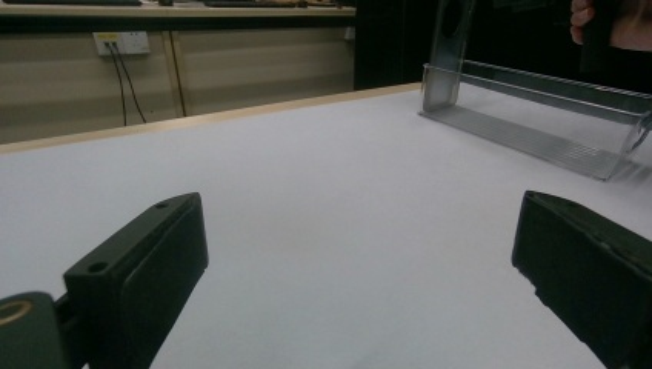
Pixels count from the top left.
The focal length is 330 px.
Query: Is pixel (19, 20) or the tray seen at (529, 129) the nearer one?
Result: tray seen at (529, 129)
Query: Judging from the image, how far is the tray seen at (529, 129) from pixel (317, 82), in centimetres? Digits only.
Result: 154.7
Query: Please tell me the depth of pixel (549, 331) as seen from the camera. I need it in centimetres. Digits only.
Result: 18.9
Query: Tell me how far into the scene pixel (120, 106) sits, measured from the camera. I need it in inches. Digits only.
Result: 51.8
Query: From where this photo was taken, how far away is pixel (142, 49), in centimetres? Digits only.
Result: 126.6
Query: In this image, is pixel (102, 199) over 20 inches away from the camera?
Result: Nope.
